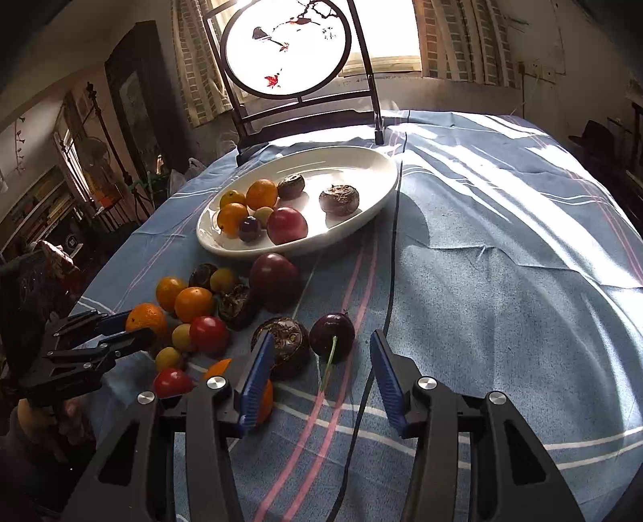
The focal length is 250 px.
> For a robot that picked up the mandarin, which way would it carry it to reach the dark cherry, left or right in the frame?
right
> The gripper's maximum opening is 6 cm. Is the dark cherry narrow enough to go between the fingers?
yes
